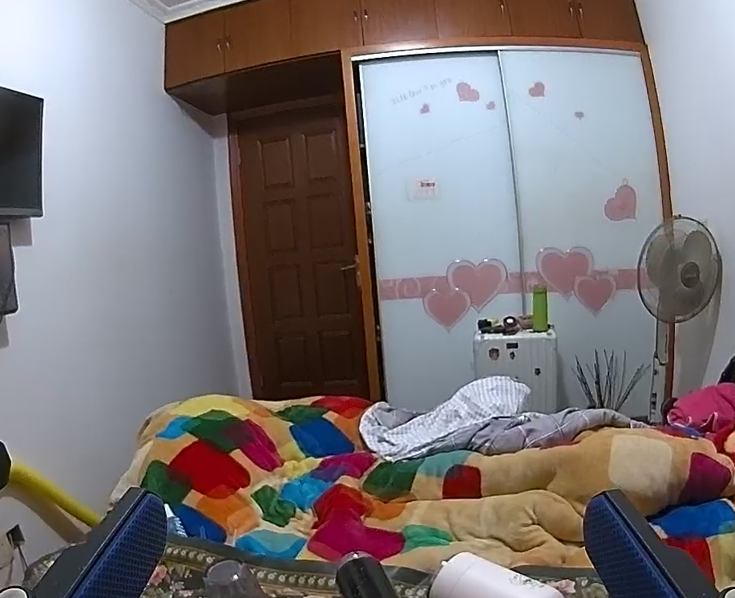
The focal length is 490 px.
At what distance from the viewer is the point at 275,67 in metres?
2.368

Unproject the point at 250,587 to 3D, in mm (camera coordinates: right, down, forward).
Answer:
(-135, 324, 486)

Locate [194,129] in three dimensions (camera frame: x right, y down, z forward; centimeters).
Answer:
(-103.5, -104.2, 276.0)

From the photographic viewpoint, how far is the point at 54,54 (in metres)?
1.497

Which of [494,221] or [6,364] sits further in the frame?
[494,221]

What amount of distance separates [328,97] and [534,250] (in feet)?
5.225

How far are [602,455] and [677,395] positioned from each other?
1.646 m

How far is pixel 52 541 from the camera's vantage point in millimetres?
1320

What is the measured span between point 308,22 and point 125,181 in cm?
121.0

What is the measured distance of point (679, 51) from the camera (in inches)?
66.95

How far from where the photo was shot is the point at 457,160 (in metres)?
2.266

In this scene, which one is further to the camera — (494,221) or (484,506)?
(494,221)

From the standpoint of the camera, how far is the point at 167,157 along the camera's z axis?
2445mm

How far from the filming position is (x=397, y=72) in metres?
2.274

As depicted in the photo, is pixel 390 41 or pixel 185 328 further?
pixel 185 328

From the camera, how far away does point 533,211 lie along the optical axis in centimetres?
222.0

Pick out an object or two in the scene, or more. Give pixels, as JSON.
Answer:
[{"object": "clear glass", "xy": [231, 588]}]

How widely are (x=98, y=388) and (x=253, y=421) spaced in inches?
39.00
